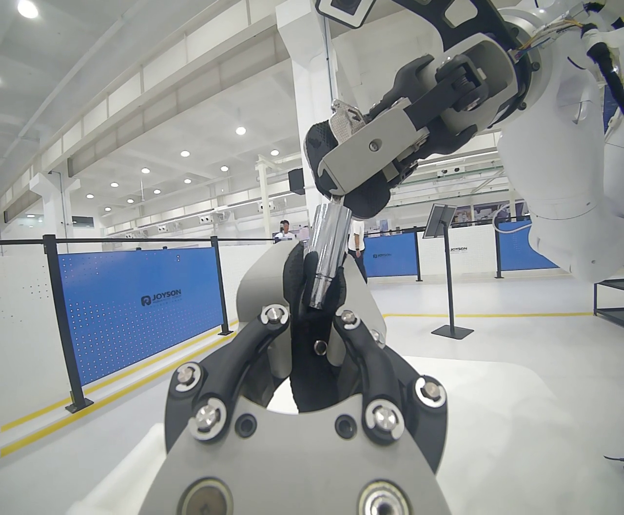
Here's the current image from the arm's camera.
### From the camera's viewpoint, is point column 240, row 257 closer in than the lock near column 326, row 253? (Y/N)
N

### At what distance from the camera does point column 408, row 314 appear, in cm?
289.1 centimeters

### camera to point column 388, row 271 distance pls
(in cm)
519.2 centimeters

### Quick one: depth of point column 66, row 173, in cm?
540.8 centimeters

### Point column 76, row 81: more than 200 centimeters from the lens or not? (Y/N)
Y

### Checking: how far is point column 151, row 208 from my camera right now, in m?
6.105 meters

